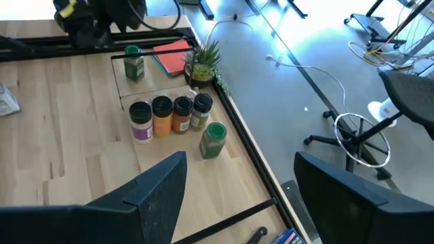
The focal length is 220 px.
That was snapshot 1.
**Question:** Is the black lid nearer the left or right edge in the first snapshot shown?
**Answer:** Left

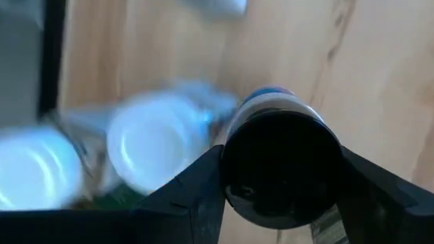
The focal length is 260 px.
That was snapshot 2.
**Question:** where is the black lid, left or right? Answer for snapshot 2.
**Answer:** Right

